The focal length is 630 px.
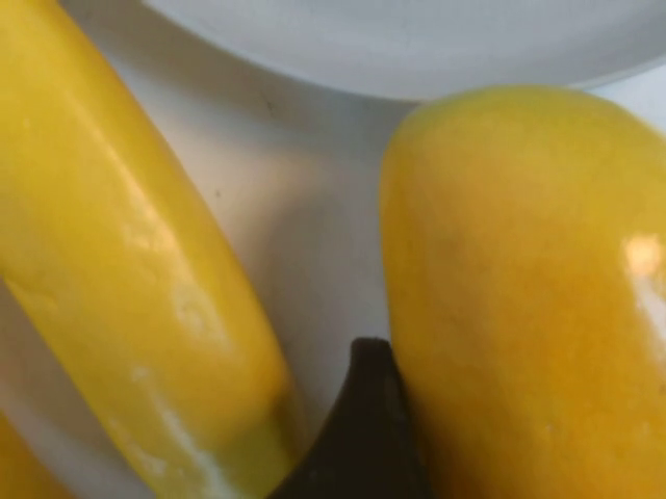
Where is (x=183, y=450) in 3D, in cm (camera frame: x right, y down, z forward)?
(-2.4, 3.2, 10.6)

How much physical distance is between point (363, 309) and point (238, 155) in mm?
41

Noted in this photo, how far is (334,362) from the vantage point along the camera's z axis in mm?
135

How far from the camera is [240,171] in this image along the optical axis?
12.8 centimetres

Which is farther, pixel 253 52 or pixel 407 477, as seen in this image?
pixel 253 52

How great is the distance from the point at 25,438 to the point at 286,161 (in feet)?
0.272

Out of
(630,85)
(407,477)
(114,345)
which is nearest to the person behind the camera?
(407,477)

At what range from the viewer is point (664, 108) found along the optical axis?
0.123m

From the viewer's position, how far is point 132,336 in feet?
0.326

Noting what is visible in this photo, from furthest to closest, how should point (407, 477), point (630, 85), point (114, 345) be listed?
point (630, 85)
point (114, 345)
point (407, 477)

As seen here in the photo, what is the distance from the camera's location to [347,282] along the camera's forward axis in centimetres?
13.2

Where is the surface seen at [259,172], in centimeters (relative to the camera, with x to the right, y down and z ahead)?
(-1.4, -1.8, 12.8)

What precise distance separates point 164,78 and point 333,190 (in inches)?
1.57

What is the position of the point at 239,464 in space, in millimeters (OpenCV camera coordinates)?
(-15, 35, 108)

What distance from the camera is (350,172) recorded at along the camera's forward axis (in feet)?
0.418

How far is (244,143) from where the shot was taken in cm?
12.7

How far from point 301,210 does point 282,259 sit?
0.036ft

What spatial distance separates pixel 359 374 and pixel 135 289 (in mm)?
38

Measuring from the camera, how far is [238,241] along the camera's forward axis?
0.426 ft

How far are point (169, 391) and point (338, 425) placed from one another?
0.032m

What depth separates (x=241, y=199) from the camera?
12.8cm

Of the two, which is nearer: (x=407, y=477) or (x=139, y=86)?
(x=407, y=477)

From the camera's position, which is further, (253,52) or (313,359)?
(313,359)
